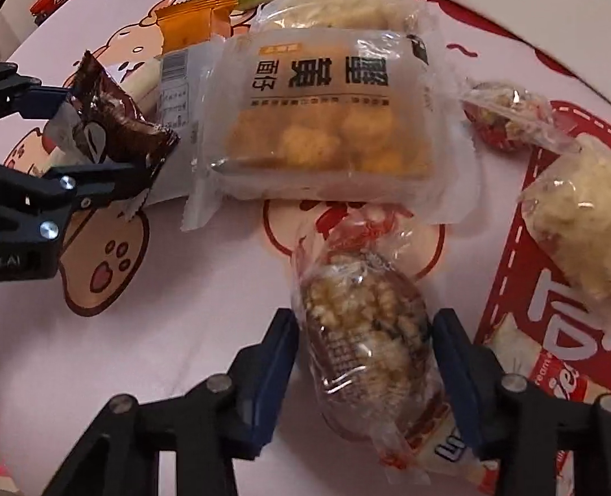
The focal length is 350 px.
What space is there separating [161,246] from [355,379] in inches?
4.24

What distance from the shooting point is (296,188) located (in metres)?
0.125

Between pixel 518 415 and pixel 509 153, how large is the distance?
0.135 m

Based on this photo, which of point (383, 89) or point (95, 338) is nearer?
point (383, 89)

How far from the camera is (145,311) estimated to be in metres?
0.144

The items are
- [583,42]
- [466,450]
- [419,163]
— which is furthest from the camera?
[583,42]

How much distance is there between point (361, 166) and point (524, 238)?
3.27 inches

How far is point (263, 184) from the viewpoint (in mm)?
124

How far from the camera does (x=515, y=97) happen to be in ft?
0.379

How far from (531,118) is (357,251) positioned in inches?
3.65

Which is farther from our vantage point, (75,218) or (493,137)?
(75,218)

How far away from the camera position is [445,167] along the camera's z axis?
4.69 inches

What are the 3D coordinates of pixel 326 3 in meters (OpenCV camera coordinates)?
(0.006, -0.140, 0.162)

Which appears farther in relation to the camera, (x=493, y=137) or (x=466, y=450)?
(x=493, y=137)

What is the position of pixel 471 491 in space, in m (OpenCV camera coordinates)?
(0.059, 0.098, 0.099)

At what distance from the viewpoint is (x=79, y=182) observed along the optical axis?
4.60 inches

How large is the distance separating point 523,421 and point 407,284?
59 mm

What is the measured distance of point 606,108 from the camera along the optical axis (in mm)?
150

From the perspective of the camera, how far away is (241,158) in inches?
4.84

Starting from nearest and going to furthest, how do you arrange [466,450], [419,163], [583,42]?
[466,450]
[419,163]
[583,42]

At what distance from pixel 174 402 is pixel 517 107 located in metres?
0.159

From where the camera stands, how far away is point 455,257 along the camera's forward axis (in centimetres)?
13.3

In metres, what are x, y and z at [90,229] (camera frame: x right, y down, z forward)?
(-0.119, -0.008, 0.163)
